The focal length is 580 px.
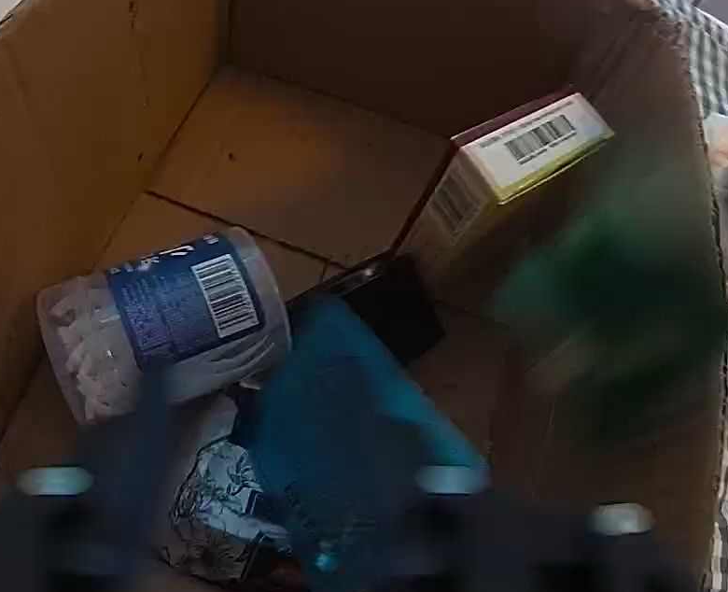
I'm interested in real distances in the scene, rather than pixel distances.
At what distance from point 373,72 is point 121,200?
151 millimetres

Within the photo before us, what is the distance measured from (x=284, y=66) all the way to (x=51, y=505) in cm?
28.9

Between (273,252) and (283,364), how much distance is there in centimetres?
8.4

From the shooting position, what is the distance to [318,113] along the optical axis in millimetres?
317

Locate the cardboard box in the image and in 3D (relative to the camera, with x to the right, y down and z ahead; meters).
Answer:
(104, 110), at (-0.103, -0.074, 0.204)

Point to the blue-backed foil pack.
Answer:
(354, 429)

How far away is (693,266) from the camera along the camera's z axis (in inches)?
6.29

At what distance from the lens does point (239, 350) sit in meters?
0.205

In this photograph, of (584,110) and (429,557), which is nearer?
(429,557)

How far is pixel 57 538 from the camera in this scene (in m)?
0.069

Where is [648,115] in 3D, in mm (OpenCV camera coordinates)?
(122, -69, 210)

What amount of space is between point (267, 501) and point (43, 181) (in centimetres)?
14.0

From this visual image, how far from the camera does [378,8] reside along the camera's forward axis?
0.260 m

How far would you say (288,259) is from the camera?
28.2cm

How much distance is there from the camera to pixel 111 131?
21.8cm

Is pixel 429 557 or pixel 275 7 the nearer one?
pixel 429 557

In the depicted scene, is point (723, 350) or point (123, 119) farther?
point (123, 119)

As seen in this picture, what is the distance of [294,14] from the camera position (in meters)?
0.276

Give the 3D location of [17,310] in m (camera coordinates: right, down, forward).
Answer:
(-0.129, 0.008, 0.188)
